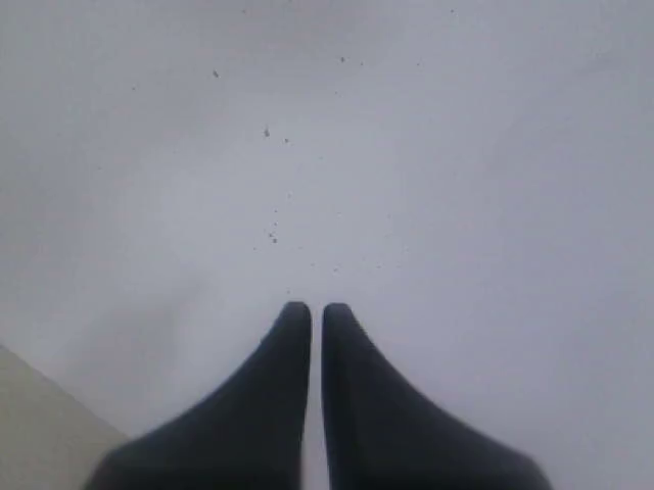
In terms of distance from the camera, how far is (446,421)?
0.069m

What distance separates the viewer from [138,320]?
0.613 metres

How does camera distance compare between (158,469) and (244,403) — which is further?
(244,403)

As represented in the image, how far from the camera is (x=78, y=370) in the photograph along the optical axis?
61.5 cm

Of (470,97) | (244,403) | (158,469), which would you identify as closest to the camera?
(158,469)

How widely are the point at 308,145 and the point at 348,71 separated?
0.097m

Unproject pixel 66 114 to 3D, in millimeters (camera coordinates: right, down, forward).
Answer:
(-289, -120, 569)

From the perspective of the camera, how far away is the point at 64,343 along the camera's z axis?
60.8 cm

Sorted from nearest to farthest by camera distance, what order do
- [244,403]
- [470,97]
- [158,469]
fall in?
[158,469], [244,403], [470,97]

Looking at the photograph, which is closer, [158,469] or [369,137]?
[158,469]

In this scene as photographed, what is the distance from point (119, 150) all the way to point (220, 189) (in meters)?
0.121

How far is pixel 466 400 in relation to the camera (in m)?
0.613

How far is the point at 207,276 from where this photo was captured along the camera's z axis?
0.617 meters

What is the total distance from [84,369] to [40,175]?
23.7 centimetres

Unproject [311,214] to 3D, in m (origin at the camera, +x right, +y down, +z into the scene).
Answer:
(-0.017, -0.009, 0.616)

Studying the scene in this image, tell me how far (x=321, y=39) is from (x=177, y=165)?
222 mm

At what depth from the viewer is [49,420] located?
0.565m

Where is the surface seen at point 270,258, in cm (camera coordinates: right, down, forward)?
(-6.8, 4.6, 62.2)

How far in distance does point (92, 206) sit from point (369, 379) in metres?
0.574

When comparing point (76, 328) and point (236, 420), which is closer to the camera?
point (236, 420)

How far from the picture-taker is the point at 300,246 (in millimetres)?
621

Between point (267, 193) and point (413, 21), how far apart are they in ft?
0.832

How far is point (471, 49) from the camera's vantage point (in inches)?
21.12
